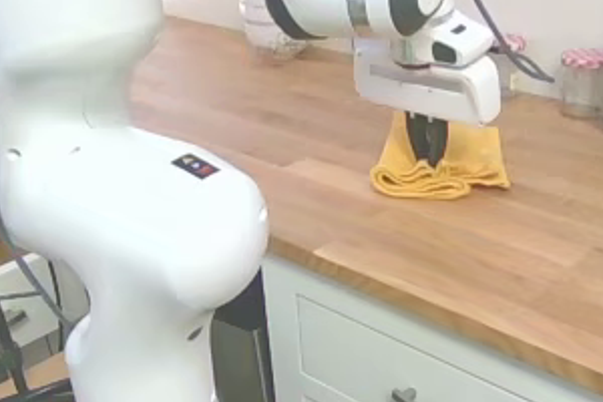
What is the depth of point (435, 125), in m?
0.97
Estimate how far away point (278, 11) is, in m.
0.82
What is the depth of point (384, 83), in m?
0.98
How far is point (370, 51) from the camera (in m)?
0.96
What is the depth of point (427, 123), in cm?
97.8
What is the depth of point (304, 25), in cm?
82.6
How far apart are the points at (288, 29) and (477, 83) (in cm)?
21.6
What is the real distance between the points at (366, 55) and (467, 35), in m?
0.14
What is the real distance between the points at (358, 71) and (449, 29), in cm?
15.2
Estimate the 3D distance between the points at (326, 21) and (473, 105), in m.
0.20
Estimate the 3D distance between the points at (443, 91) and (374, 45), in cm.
11.2
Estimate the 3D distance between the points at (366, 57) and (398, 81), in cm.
5.3
